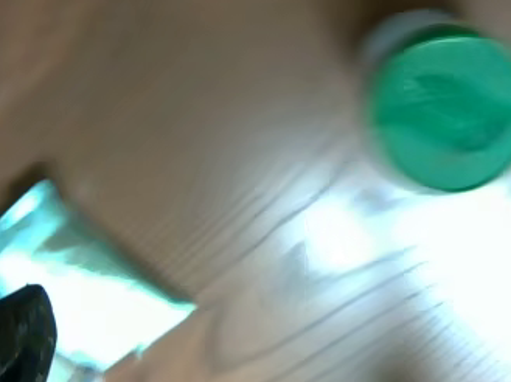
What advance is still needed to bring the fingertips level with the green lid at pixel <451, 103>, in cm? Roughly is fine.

11

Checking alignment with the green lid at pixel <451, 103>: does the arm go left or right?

right

